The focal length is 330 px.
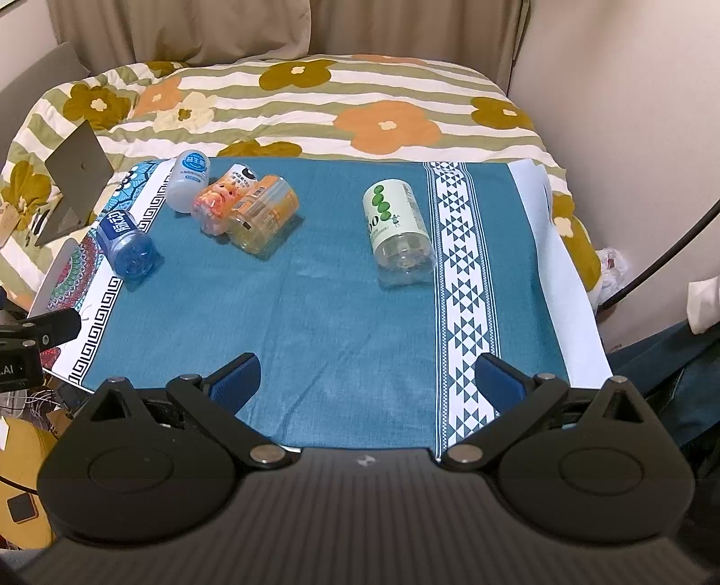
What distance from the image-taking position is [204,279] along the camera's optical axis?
14.47 inches

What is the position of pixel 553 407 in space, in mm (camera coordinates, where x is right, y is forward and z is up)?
(48, 71, -32)

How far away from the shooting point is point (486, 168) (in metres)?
0.50

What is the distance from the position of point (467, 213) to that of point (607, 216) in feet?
2.10

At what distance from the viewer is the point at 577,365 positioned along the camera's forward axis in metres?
0.27

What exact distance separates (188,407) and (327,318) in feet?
0.91

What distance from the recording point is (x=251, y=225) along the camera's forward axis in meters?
0.35

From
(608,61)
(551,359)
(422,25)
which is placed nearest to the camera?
(551,359)

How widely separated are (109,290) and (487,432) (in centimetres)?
46.6

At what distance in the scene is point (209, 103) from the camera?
3.156 feet

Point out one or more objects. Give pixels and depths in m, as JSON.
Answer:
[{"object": "pink cup", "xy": [219, 205], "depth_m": 0.363}, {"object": "orange cup", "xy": [263, 217], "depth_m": 0.356}, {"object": "blue cup", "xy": [124, 245], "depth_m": 0.319}, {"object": "green-labelled cup", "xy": [398, 226], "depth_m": 0.337}, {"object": "white cup", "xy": [189, 184], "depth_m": 0.383}]

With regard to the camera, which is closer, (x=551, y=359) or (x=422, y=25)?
(x=551, y=359)

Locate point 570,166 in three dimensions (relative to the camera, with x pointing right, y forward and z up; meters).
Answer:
(0.676, 0.907, 0.374)

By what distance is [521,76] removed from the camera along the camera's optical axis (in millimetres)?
1114

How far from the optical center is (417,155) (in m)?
0.79

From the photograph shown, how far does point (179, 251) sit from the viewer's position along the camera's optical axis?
0.39m

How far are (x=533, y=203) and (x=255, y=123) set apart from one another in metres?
0.80

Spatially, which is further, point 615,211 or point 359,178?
point 615,211
